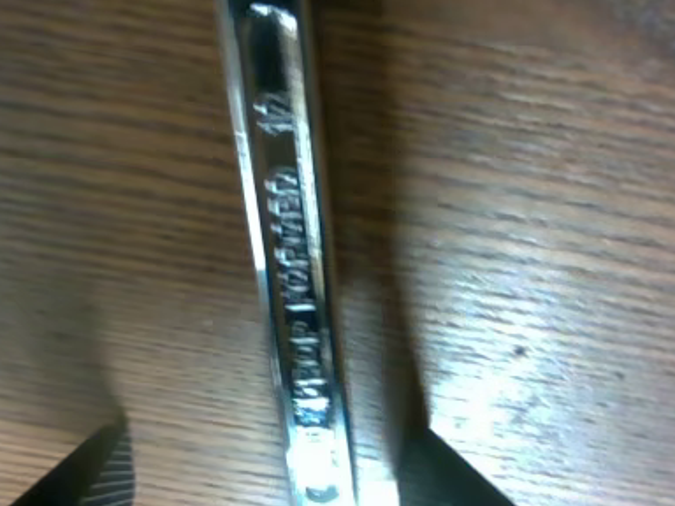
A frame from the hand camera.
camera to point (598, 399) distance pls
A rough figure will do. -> 98 millimetres
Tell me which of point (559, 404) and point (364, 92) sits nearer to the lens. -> point (364, 92)
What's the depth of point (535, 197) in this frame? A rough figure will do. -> 82 millimetres
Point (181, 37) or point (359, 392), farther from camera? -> point (359, 392)
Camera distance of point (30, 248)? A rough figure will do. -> 78 millimetres
